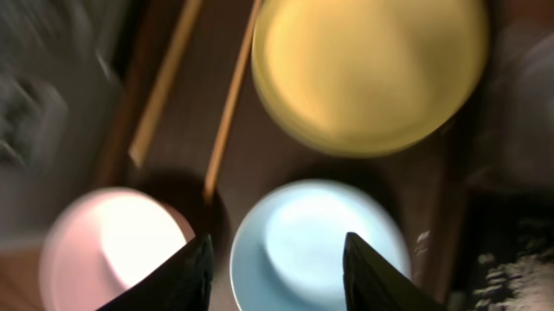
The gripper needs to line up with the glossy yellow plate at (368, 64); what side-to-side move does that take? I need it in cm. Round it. From here, 8 cm to the right.
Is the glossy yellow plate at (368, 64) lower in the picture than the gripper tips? No.
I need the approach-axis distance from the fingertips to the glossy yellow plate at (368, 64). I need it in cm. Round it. Roughly 19 cm.
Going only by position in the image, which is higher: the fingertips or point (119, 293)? In the image, the fingertips appear higher than point (119, 293).
